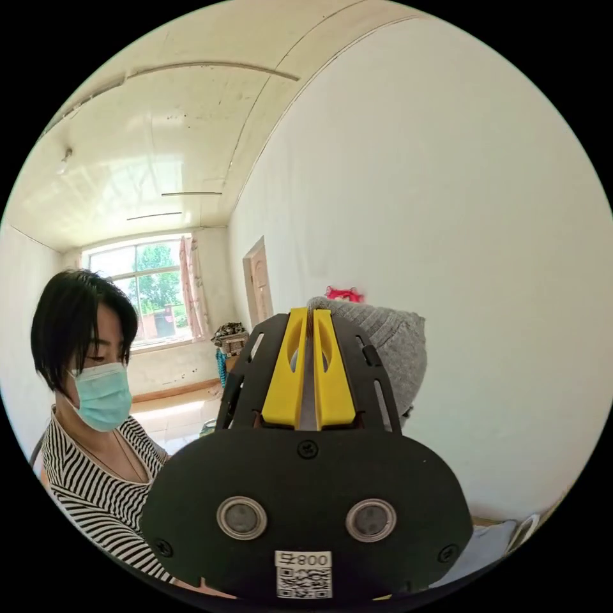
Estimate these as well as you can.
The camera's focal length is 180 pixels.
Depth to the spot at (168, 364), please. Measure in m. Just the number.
2.84
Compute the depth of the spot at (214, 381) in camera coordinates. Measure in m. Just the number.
3.26
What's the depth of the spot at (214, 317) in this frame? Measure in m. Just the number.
3.34
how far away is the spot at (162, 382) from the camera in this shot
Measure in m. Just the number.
2.73
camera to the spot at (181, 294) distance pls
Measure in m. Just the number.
3.09
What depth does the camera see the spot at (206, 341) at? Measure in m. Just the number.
3.26
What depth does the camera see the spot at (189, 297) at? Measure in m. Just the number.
3.09
